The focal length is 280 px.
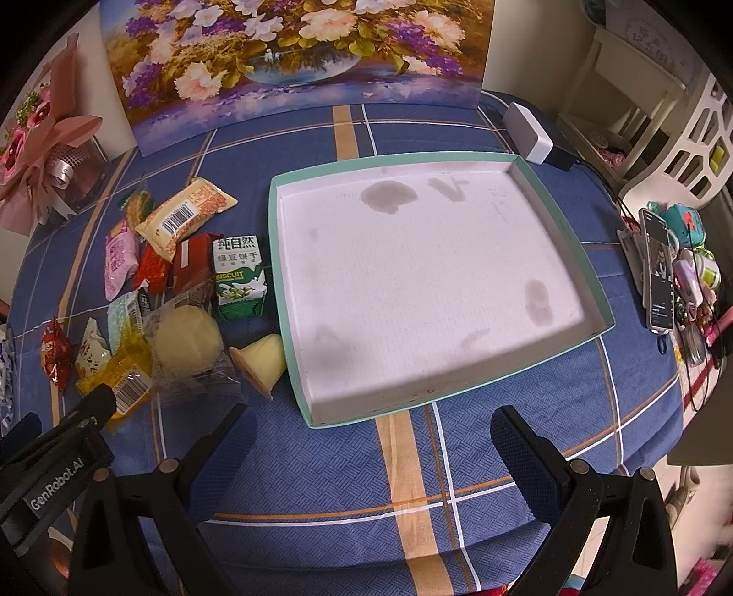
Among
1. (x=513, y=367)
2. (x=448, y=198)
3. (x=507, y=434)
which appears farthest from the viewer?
(x=448, y=198)

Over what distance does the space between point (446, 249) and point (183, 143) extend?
454mm

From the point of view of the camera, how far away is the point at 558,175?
0.31 metres

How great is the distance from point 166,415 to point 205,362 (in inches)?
3.05

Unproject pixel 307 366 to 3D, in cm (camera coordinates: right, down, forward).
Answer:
(-4.9, 3.4, 21.2)

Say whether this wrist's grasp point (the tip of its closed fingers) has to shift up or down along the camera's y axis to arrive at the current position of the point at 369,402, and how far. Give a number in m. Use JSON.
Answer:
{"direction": "down", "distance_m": 0.023}

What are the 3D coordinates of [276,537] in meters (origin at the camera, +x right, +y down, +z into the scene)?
(-0.075, 0.170, 0.165)

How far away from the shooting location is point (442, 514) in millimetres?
177

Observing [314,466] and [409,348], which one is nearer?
[314,466]

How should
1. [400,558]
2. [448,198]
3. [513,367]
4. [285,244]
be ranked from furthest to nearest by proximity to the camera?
[448,198] > [285,244] > [513,367] > [400,558]

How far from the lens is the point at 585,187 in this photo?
1.018 feet

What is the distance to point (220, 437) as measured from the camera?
7.6 cm

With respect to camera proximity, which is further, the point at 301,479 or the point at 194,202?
the point at 194,202

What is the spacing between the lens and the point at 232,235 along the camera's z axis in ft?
0.83

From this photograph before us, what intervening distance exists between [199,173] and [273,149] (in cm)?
10.9

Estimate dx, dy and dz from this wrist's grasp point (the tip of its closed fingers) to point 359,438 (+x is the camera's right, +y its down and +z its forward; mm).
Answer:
(-9, 49, 68)

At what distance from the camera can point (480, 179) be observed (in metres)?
0.29

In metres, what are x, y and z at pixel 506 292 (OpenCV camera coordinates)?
(0.125, -0.027, 0.238)

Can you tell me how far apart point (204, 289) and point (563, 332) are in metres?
0.33

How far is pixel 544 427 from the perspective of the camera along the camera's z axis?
20.0 centimetres

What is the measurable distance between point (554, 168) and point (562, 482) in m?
0.45

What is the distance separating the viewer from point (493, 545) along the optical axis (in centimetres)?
16.4

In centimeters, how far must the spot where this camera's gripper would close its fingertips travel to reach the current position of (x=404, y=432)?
8.7

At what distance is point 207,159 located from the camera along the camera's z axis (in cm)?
30.0

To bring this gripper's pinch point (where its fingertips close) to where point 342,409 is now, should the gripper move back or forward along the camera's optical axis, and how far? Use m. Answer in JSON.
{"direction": "forward", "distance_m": 0.074}

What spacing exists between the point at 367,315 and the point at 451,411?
0.332 ft

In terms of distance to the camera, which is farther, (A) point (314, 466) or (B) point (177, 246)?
(B) point (177, 246)
